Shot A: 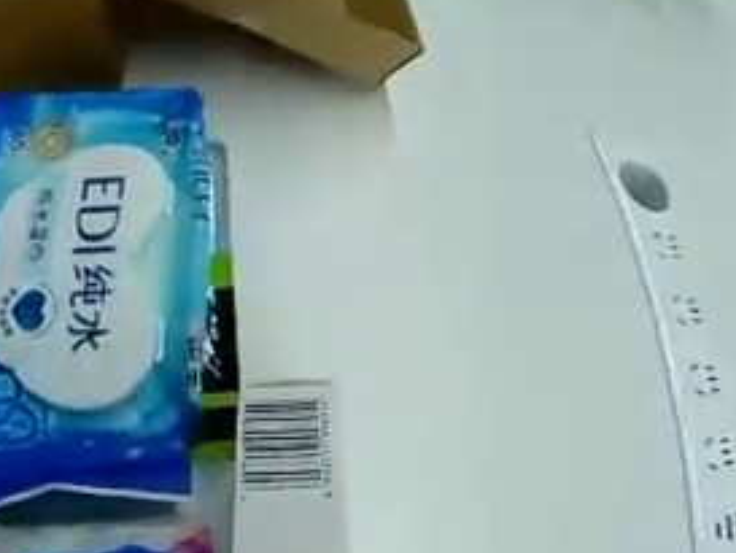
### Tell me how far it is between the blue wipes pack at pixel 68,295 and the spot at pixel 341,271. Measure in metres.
about 0.119 m

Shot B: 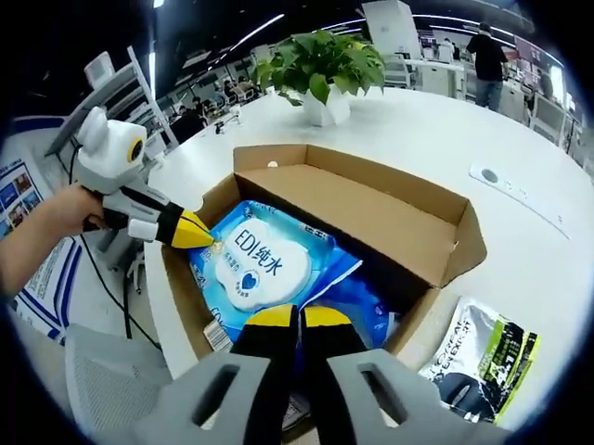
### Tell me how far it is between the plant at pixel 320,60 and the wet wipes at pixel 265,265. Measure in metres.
about 0.476 m

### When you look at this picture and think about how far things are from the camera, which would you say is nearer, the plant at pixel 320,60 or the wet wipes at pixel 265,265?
the wet wipes

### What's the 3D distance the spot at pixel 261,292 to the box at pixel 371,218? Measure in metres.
about 0.120 m

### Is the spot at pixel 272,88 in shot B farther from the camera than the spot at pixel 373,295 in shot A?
yes

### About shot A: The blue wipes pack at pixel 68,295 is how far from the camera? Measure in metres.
about 0.186 m

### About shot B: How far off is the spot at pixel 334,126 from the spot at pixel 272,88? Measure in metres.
about 1.105 m

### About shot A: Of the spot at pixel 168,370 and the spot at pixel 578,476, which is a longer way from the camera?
the spot at pixel 578,476

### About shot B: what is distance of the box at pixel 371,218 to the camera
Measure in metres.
about 0.178 m

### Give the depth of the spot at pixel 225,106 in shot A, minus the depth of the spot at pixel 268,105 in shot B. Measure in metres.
-0.761 m

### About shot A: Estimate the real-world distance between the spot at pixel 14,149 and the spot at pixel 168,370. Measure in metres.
about 0.126 m

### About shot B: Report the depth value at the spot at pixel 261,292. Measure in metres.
about 0.135 m

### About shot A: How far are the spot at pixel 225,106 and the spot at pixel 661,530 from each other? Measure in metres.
about 0.310 m

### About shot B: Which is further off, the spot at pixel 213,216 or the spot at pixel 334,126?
the spot at pixel 334,126

